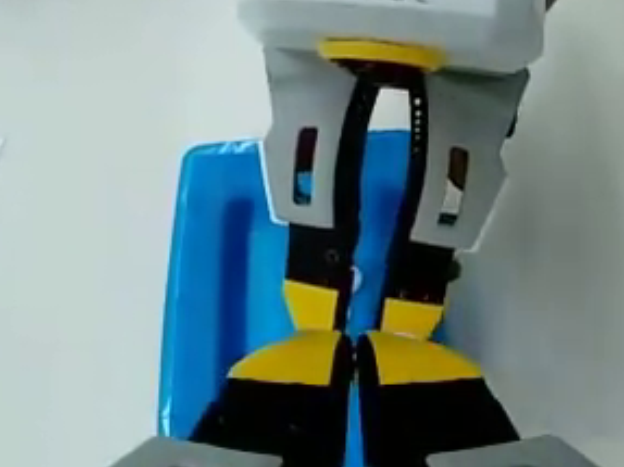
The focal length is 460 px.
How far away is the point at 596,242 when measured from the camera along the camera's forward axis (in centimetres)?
23.3

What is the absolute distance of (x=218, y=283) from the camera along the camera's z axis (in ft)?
0.82

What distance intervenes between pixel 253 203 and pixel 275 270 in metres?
0.04

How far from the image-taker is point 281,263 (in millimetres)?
255

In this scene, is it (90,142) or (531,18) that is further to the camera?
(90,142)

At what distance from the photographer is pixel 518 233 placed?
0.24 metres

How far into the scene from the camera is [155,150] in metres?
0.30

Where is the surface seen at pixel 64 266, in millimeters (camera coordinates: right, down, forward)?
(-163, 29, 273)

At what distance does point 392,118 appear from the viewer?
284 mm

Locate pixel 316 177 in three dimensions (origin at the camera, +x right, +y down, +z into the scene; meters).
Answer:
(0.001, -0.019, 0.151)

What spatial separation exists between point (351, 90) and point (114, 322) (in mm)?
203

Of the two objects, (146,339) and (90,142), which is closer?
(146,339)

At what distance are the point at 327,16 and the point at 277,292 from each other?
0.19 meters

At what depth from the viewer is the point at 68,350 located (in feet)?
0.82

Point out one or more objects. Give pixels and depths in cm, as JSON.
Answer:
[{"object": "container", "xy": [214, 257], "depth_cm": 25.3}]

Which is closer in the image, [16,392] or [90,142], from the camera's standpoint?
[16,392]

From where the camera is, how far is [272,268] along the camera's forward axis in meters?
0.26

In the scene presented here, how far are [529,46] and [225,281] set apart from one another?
207mm
